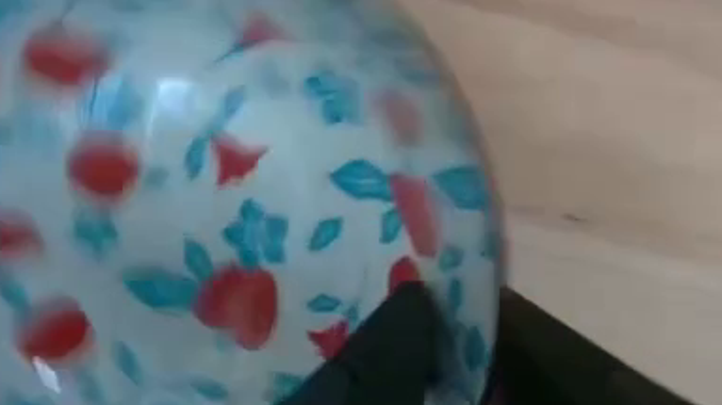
the speckled bowl near <131, 181> camera range - 13.3 centimeters
the spot at pixel <511, 277> camera range - 14.6 centimeters
the spot at pixel <19, 388> depth (from camera) - 13.2 centimeters
